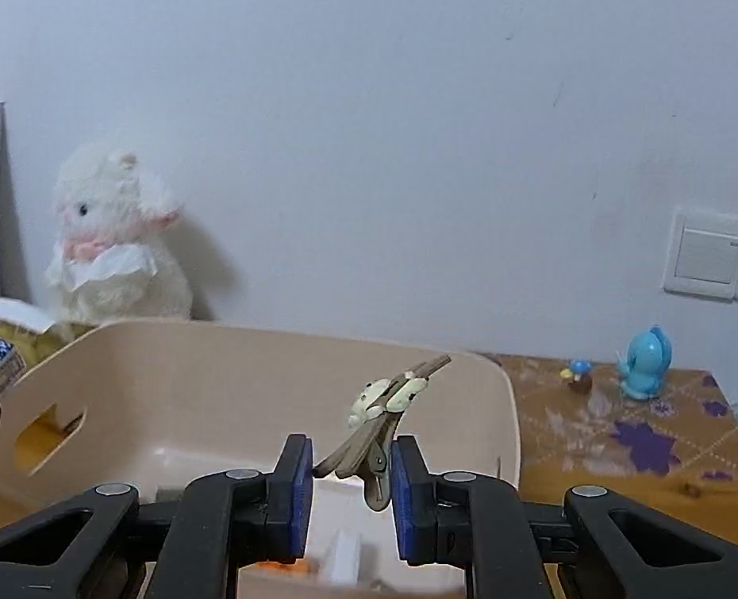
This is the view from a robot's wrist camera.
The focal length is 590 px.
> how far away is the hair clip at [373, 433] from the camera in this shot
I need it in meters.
0.144 meters
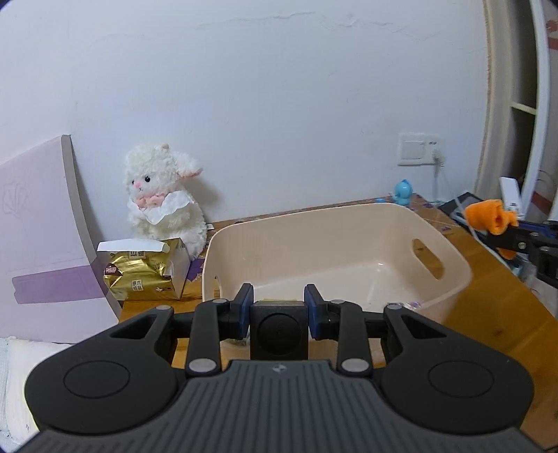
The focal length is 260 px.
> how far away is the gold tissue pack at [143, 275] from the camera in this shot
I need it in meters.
0.384 meters
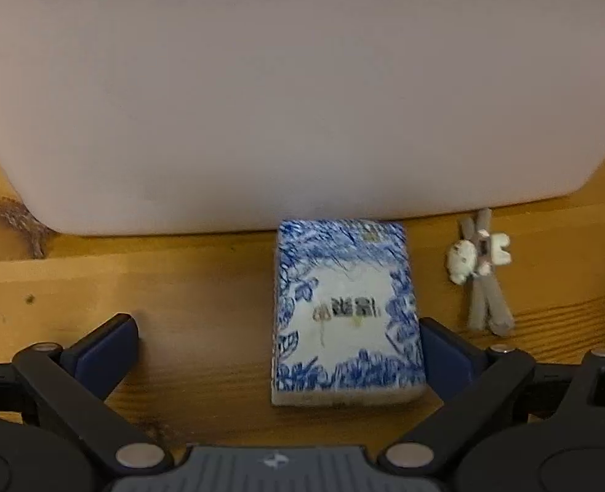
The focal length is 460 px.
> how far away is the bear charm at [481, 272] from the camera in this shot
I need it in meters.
0.170 meters
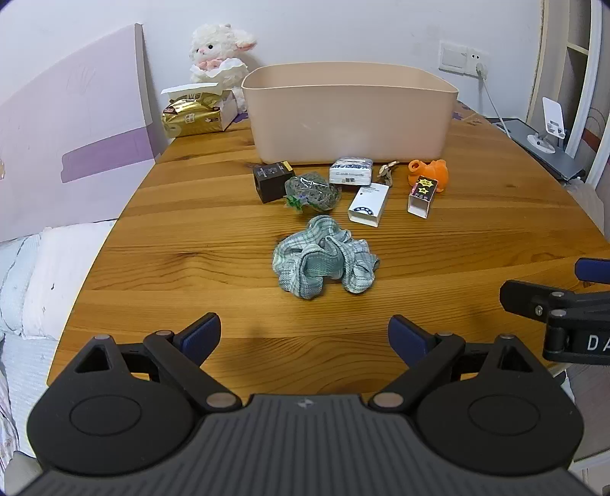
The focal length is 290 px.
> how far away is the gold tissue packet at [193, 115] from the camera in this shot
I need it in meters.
0.489 meters
